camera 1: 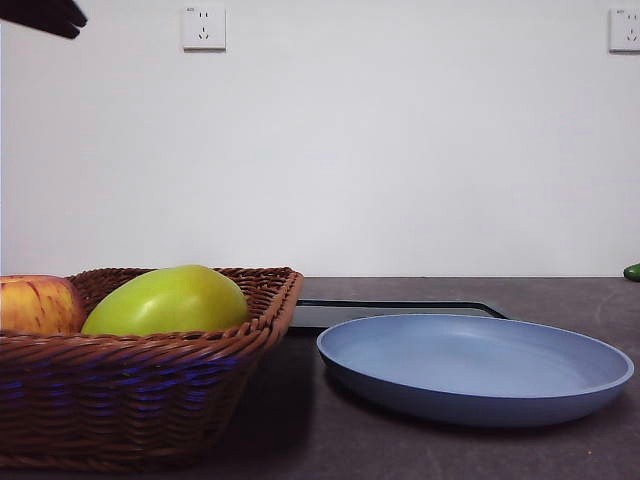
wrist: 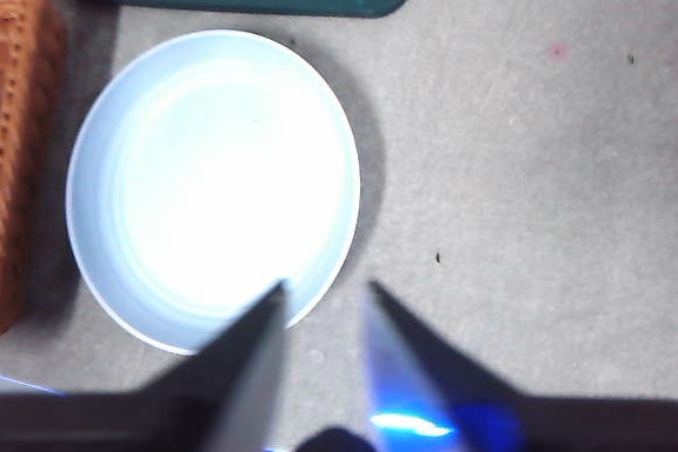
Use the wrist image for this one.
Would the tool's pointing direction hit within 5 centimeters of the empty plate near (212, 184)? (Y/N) N
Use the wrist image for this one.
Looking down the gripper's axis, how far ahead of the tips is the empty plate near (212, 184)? About 22.4 centimeters
